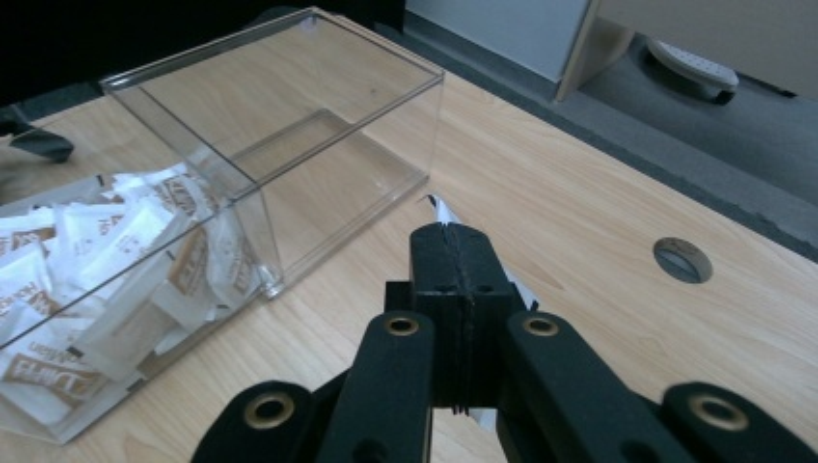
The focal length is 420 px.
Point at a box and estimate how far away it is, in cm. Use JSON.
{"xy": [253, 143], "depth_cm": 42.0}
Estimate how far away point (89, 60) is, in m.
1.333
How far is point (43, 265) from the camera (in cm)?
23.4
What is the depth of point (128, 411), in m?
0.257
